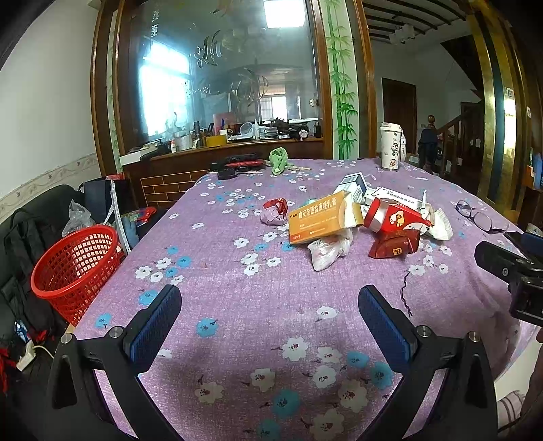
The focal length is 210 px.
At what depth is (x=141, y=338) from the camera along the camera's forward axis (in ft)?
0.197

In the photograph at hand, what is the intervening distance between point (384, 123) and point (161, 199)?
3.989 ft

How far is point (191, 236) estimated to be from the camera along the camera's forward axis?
341 millimetres

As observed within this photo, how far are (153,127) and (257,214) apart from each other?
122.3 centimetres

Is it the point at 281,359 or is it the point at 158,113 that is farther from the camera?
the point at 158,113

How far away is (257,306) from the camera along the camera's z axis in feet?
0.666

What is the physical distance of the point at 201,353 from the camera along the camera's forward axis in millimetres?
152

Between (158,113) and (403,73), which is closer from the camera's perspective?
(158,113)

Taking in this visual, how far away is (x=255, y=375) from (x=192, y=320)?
8.9 centimetres

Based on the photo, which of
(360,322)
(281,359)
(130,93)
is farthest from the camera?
(130,93)

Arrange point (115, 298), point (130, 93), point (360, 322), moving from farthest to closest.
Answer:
point (130, 93) > point (115, 298) > point (360, 322)

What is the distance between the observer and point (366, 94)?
87.0cm

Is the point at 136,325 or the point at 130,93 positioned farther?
the point at 130,93

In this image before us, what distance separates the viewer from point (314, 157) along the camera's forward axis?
1.007 m

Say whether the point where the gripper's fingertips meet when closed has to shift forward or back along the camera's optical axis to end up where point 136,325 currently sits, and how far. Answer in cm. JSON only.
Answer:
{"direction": "back", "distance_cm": 6.6}

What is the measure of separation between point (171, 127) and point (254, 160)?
779 mm

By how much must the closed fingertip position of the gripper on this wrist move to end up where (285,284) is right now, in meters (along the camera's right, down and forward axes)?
(0.018, 0.032, 0.099)

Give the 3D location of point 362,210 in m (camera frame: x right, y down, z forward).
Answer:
(0.159, -0.026, 0.334)

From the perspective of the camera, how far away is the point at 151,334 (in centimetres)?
6.8

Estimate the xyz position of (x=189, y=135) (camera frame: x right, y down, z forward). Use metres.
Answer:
(-0.451, -0.510, 1.033)

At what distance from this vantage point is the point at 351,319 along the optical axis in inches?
6.91

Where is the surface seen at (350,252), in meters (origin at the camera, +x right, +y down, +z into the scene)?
(0.111, 0.036, 0.273)

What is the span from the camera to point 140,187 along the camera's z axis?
3.690 ft

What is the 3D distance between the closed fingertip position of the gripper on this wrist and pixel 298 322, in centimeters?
8.1

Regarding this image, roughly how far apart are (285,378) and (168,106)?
1.433 metres

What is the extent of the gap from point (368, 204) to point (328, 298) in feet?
0.677

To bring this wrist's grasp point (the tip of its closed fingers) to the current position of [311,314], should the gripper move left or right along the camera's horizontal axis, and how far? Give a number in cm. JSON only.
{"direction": "right", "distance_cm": 4.0}
